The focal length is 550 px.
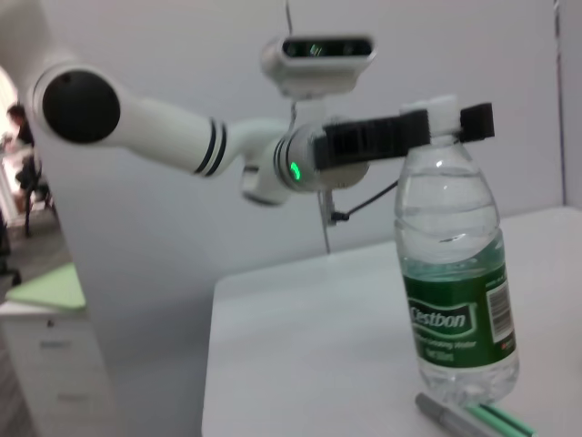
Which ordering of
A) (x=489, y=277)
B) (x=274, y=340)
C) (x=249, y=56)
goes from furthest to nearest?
(x=249, y=56), (x=274, y=340), (x=489, y=277)

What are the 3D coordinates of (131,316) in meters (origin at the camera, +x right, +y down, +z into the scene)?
(-0.267, 0.155, 0.893)

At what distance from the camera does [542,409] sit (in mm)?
457

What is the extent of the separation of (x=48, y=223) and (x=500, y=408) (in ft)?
17.036

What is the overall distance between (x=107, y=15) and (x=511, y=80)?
608mm

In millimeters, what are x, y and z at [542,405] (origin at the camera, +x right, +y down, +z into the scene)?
(203, 153, 460)

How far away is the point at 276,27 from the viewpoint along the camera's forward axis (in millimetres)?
811

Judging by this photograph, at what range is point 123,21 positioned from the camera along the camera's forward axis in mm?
782

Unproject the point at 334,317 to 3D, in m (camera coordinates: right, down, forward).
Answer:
(0.046, 0.120, 0.682)

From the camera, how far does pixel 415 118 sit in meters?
0.366

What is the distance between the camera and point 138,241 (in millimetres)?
865

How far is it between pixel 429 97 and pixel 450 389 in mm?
586

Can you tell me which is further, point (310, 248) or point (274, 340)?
point (310, 248)

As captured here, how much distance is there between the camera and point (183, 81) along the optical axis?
81.6 cm

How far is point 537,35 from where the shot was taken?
0.848m

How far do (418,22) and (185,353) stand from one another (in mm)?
640

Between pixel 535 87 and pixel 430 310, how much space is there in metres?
0.638

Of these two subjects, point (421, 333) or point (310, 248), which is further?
point (310, 248)

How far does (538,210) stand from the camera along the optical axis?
0.918 m

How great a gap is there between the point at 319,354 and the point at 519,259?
0.327m

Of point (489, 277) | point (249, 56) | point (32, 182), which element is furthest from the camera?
point (32, 182)

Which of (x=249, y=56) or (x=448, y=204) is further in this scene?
(x=249, y=56)

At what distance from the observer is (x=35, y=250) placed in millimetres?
4194
